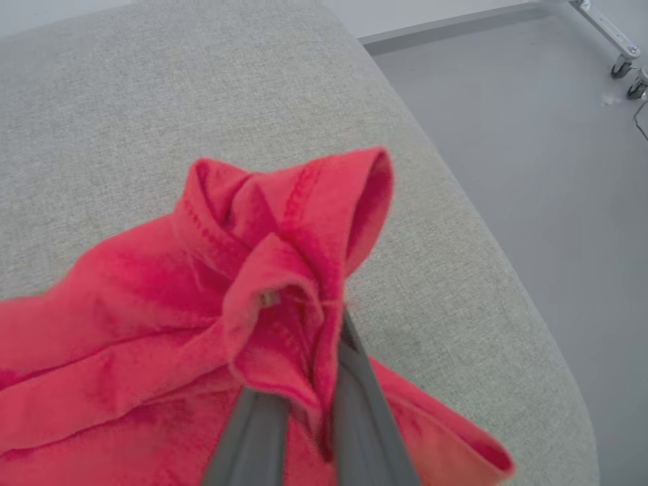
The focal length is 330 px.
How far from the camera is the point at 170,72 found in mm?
244

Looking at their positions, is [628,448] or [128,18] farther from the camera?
[628,448]

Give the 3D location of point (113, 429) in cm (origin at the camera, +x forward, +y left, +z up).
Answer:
(14.3, 9.5, -8.4)

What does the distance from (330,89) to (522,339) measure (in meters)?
0.213

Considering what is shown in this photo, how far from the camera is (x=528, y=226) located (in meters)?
0.656

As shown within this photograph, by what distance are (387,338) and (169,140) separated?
18.6cm

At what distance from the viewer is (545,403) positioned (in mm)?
182

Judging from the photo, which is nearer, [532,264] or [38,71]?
[38,71]

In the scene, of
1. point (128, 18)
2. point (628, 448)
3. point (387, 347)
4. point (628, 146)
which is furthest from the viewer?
point (628, 146)

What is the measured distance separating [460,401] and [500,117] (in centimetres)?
74.7

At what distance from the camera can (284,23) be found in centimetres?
28.7

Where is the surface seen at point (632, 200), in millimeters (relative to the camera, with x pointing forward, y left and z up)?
(701, -630, 88)

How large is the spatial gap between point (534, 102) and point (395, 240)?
778mm

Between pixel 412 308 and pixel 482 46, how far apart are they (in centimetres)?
88.6

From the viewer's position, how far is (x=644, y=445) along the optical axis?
528mm

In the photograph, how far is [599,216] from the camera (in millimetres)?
676

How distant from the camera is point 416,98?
0.755m

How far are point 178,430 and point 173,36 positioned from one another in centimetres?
28.7

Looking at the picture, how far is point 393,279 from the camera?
199mm

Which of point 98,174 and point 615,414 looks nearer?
point 98,174

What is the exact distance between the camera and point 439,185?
231 mm

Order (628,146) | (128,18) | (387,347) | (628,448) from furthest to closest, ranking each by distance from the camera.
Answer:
(628,146) → (628,448) → (128,18) → (387,347)

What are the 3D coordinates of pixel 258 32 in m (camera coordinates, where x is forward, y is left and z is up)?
(0.277, 0.055, 0.179)
